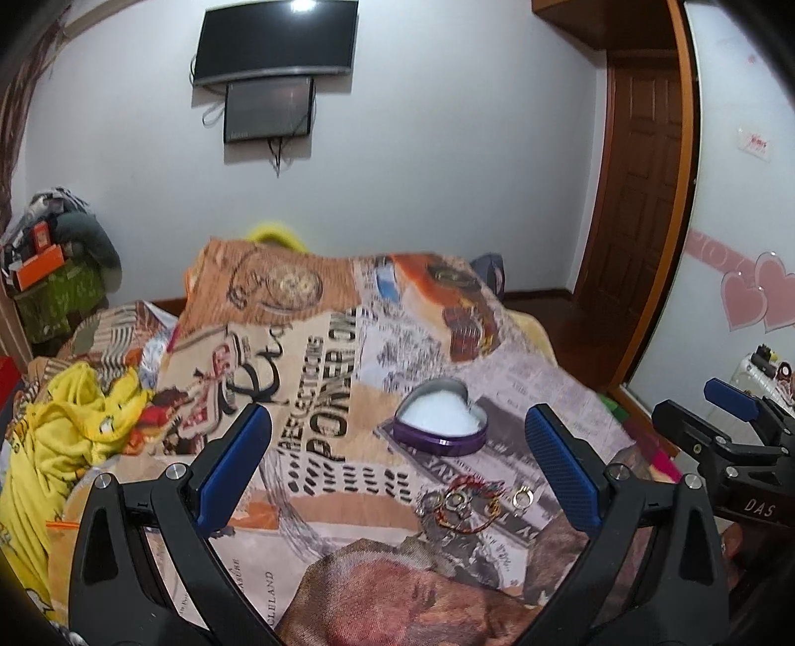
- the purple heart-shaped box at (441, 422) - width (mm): 100
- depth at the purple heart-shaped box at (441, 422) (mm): 318
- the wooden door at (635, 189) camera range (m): 1.363
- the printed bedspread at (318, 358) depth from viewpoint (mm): 411
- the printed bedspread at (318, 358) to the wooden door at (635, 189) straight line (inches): 81.4
